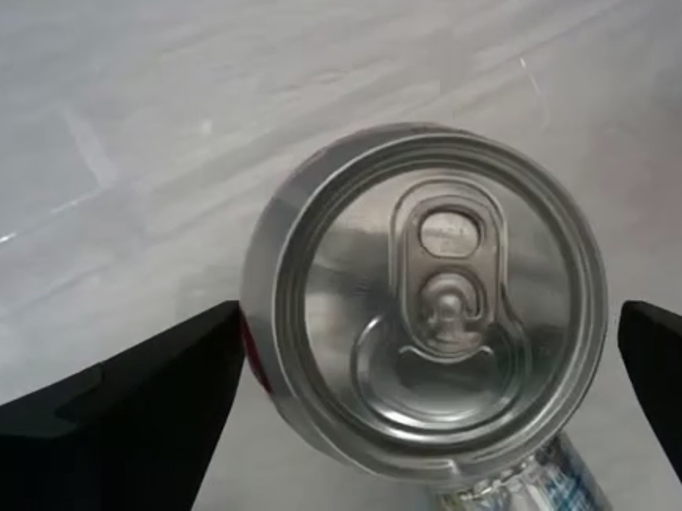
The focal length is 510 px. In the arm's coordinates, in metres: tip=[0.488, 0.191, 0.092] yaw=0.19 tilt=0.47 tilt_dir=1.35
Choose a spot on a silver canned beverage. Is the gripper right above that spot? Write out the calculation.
Silver canned beverage: pixel (425, 297)
Where the gripper would land: (428, 321)
Gap right in the image ≈ -0.005 m
Gap up in the image ≈ 0.006 m
Image right, in the arm's axes = (cos(yaw), sin(yaw)) = (cos(0.19), sin(0.19)) = (0.982, 0.189)
Image up, in the arm's axes = (-sin(yaw), cos(yaw)) = (-0.189, 0.982)
Move = gap right × image right + gap up × image up = -0.005 × (0.982, 0.189) + 0.006 × (-0.189, 0.982) = (-0.006, 0.005) m
Target = tip + move = (0.488, 0.191) + (-0.006, 0.005) = (0.482, 0.196) m
Length of the move = √((-0.006)² + 0.005²) = 0.008 m
Lined up (within 0.02 m)? 0.008 < 0.02, so yes
